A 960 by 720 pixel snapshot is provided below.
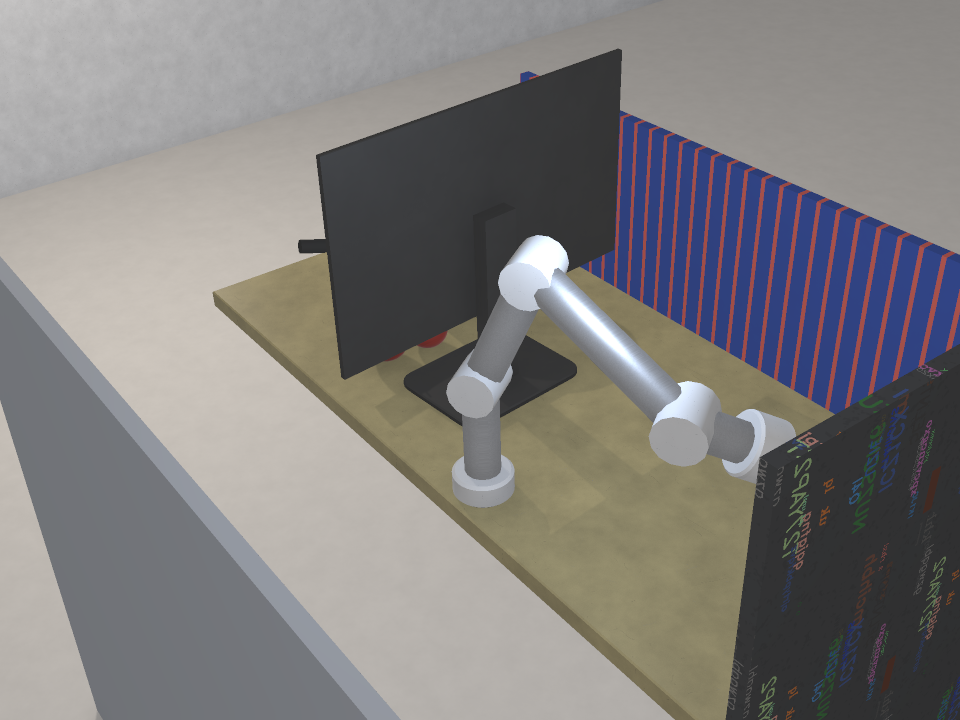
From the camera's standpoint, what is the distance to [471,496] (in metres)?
1.498

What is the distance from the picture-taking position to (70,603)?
2027 millimetres

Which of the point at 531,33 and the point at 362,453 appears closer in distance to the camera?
the point at 362,453

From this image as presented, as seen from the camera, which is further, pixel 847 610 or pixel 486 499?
pixel 486 499

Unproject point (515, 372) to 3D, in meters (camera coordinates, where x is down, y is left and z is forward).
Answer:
(0.018, -0.052, 1.735)

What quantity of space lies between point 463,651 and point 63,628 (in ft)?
2.721

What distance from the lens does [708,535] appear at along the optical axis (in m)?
1.454

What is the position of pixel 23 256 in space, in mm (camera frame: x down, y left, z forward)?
(-332, 1464, 3793)

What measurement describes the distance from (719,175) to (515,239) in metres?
0.436

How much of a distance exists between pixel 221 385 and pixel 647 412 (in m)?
2.106

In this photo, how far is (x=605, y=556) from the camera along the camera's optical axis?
1.429m

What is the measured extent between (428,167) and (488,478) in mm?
400

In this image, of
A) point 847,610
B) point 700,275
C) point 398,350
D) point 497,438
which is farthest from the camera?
point 700,275

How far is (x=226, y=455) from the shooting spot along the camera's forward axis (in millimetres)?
2901

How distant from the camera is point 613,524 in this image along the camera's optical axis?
147.6 cm

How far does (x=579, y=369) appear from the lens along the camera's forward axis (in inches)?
69.43

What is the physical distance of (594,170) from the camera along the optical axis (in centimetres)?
170.9
